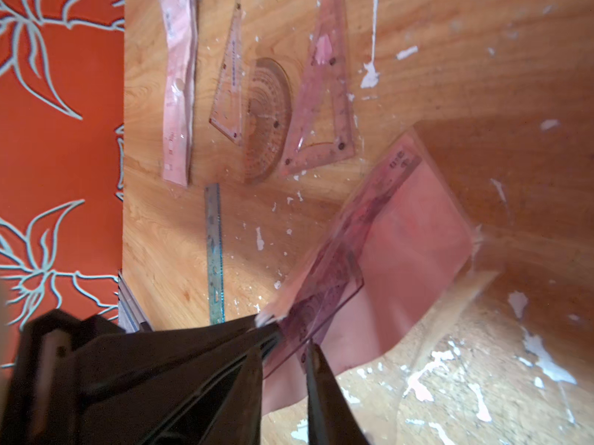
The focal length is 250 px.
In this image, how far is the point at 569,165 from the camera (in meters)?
0.10

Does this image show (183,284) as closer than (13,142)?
Yes

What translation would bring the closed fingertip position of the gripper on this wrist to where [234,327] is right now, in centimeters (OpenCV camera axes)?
(-2.6, -0.2, 2.2)

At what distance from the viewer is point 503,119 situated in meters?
0.11

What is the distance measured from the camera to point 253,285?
229 mm

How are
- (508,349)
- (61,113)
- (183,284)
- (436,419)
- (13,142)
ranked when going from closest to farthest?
(508,349)
(436,419)
(183,284)
(13,142)
(61,113)

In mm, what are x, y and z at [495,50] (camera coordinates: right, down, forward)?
(84, -68, 108)

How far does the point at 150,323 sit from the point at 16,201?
34.2 cm

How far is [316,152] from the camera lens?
17.3 cm

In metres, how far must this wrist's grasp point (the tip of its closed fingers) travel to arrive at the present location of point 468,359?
0.09

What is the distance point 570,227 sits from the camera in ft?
0.32

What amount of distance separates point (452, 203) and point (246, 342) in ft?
0.37

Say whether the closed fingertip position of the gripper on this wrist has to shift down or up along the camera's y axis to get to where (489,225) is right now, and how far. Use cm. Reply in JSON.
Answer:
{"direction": "up", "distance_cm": 4.8}

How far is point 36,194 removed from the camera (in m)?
0.47

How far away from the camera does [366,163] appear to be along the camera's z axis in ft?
0.49

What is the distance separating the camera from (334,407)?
68 mm

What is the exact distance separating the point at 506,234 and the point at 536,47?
6.9 centimetres

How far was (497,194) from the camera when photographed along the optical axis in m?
0.11

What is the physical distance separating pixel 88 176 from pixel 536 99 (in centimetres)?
69.5

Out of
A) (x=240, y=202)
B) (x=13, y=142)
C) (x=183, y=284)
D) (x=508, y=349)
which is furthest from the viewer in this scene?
(x=13, y=142)

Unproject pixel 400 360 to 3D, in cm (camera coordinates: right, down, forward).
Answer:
(5.6, 7.1, 14.2)

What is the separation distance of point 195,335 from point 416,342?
4.37 inches

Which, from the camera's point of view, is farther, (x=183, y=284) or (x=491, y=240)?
(x=183, y=284)

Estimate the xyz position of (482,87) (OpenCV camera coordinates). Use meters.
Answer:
(0.081, -0.055, 0.111)

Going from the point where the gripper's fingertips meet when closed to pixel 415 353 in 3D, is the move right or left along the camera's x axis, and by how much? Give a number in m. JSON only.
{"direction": "right", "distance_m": 0.066}

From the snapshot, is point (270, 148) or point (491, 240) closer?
point (491, 240)

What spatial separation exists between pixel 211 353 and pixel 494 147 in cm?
14.5
